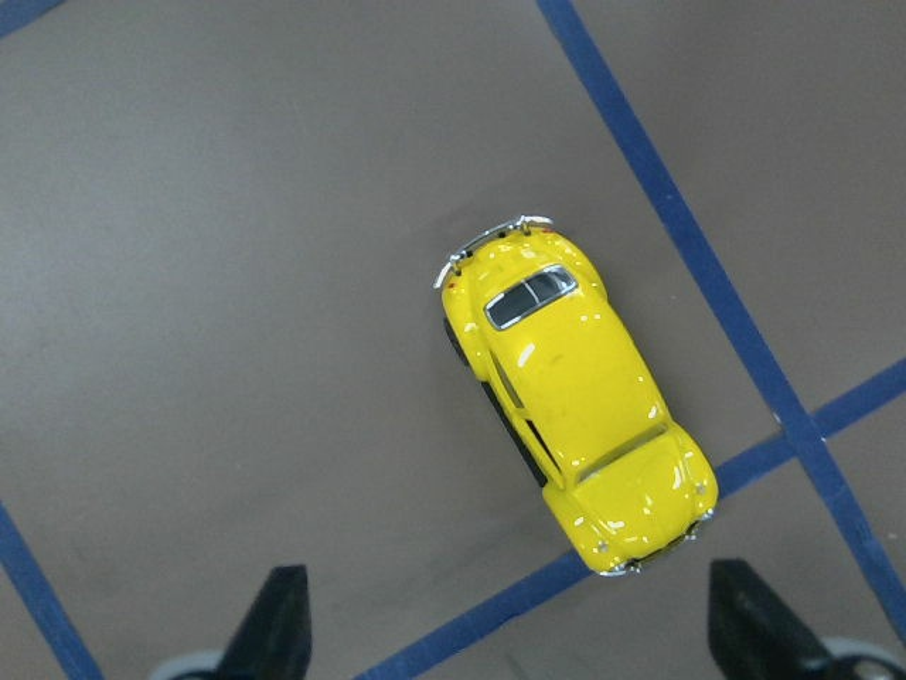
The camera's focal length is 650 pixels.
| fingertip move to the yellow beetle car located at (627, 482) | Right by 3.7 cm, up by 1.5 cm and forward by 3.0 cm. |
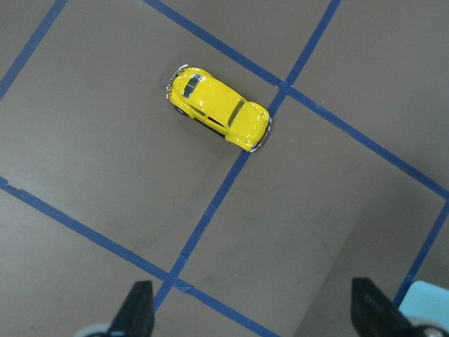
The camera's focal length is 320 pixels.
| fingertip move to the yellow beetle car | Left by 3.9 cm, up by 11.3 cm and forward by 16.3 cm. |
